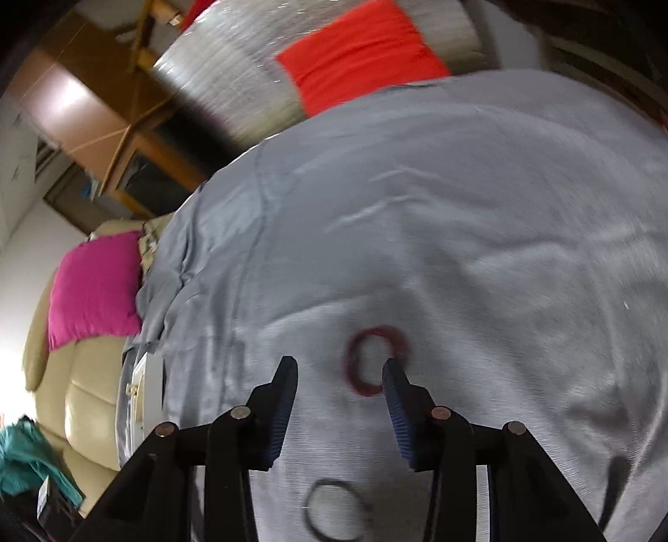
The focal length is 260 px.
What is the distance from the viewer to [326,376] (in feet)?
0.721

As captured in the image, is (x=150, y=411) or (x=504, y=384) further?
(x=150, y=411)

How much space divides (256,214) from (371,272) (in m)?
0.347

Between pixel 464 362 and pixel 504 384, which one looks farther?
pixel 464 362

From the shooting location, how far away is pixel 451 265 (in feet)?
0.669

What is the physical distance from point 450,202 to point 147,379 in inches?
21.78

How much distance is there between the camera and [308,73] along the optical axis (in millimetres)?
602

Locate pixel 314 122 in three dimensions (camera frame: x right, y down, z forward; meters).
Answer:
(-0.047, -0.356, 0.553)

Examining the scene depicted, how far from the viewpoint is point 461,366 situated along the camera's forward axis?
158mm

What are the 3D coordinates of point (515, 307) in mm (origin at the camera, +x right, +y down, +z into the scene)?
(131, 23, 155)

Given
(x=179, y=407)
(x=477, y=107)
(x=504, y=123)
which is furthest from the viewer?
(x=179, y=407)

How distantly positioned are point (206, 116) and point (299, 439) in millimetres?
1072

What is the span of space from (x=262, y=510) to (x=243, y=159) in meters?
0.676

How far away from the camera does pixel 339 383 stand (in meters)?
0.208

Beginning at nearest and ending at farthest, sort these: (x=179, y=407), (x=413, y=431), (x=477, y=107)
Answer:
(x=413, y=431), (x=477, y=107), (x=179, y=407)

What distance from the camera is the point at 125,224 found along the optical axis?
0.808 m

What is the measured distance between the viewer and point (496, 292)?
0.169m

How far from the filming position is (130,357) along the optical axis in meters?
0.548

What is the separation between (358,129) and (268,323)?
40.7 cm

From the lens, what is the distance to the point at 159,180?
81.3cm

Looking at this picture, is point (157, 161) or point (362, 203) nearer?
point (362, 203)

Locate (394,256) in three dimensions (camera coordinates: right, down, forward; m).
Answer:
(0.058, -0.014, 0.246)

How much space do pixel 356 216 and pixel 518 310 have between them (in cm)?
21.3
